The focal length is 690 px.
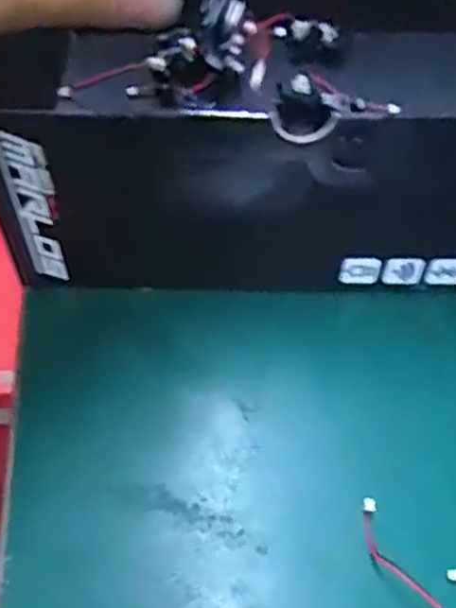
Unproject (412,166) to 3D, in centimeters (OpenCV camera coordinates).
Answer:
(6.6, -4.7, 26.8)

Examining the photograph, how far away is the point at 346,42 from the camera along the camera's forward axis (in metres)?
0.432

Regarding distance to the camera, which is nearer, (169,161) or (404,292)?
(169,161)

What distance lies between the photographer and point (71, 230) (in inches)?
11.62

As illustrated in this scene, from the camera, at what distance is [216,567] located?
0.239m

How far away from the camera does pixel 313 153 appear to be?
10.36 inches

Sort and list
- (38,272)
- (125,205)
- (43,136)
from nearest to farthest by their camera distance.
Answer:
1. (43,136)
2. (125,205)
3. (38,272)

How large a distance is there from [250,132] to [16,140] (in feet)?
0.271

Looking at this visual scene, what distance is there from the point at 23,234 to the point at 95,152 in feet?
0.182

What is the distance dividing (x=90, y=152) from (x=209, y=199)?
4.9cm

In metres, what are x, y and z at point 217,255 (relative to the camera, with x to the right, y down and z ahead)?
(-0.005, -0.019, 0.306)

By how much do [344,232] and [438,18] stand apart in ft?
0.636

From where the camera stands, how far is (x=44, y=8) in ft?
0.646

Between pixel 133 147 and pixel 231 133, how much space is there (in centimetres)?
3.5

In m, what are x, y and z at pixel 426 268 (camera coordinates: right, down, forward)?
(0.084, -0.013, 0.308)

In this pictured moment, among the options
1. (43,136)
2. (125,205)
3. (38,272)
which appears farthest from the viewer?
(38,272)

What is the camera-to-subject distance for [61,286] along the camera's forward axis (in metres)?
0.318

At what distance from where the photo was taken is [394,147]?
0.261 meters

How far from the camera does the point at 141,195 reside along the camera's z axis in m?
0.280

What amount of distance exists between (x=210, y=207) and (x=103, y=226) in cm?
4.5

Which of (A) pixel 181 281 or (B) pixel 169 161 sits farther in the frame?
(A) pixel 181 281

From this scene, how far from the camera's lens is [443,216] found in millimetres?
287

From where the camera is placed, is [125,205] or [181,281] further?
[181,281]
